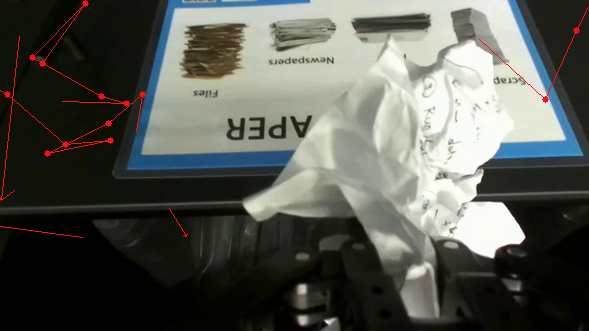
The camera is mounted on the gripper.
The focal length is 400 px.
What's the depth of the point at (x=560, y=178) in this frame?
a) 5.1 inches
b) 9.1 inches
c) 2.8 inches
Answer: b
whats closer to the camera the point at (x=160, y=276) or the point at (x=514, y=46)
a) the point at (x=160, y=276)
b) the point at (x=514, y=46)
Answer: b
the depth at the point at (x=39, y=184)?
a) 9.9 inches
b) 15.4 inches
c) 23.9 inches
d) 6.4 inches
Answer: a
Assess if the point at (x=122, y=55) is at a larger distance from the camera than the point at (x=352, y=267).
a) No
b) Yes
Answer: b
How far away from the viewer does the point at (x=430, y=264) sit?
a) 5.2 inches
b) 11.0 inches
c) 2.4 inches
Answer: a
